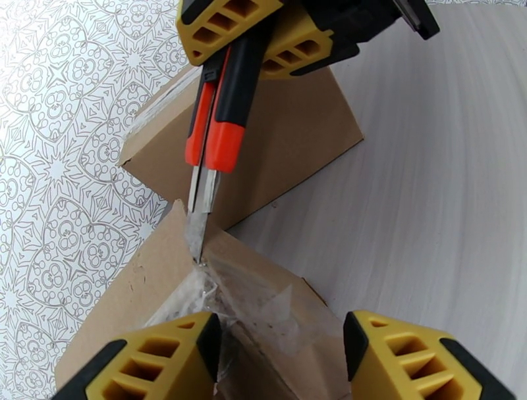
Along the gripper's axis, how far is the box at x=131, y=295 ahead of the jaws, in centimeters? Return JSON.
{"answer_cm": 3.6}
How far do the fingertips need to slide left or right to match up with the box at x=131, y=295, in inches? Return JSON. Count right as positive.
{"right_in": -3.5}
